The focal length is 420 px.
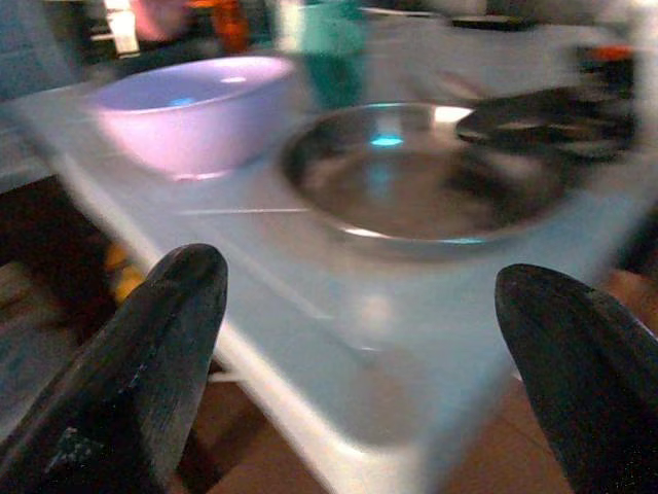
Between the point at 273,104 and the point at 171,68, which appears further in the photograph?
the point at 171,68

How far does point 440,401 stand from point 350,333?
46mm

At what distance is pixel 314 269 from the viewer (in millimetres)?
212

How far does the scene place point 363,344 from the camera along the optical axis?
16.9 centimetres

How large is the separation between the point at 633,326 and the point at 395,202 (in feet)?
0.634

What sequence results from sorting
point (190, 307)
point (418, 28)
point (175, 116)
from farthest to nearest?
point (418, 28) > point (175, 116) > point (190, 307)

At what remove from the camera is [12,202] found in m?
0.387

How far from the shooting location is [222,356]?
196mm

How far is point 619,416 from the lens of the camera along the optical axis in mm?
62

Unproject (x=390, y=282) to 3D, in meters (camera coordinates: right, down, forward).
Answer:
(0.027, 0.016, 0.199)

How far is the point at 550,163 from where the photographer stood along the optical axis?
239 millimetres

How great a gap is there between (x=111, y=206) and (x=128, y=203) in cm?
1.4

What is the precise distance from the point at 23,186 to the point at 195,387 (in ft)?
1.334

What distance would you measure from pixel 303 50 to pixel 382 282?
0.825 feet

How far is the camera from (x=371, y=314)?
7.20 inches

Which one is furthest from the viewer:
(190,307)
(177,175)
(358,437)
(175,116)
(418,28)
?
(418,28)

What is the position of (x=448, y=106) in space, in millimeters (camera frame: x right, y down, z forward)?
(83, -101, 297)

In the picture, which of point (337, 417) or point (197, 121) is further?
point (197, 121)

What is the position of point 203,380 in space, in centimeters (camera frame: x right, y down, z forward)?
(-2.7, 2.8, 8.8)

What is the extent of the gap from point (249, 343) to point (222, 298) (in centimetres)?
8.1

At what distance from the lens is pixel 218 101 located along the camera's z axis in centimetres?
24.5

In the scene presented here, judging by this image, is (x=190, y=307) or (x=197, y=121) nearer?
(x=190, y=307)

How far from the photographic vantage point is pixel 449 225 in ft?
0.758
